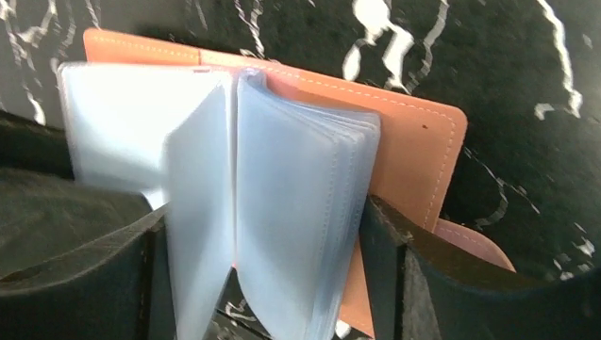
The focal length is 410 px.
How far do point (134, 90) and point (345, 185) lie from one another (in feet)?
0.25

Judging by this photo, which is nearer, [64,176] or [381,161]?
[381,161]

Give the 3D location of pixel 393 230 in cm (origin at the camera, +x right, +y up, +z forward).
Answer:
(2.4, -1.5, 10.5)

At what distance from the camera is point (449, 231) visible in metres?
0.14

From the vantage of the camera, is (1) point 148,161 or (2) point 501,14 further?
(1) point 148,161

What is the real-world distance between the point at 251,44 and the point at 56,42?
0.12m

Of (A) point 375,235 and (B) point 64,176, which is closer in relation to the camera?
(A) point 375,235

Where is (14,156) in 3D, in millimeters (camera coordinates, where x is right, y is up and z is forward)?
(-105, 5, 148)

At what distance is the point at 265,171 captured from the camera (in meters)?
0.14

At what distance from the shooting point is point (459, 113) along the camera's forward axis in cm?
12.3

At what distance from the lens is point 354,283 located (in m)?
0.15

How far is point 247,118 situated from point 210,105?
13 millimetres

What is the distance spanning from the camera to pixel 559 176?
0.401 ft

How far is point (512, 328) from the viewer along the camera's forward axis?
51 millimetres

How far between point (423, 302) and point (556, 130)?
72 mm

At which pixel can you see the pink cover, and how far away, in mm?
[416, 141], 125 mm

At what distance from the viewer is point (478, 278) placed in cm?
7.1

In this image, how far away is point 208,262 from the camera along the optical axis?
6.01 inches
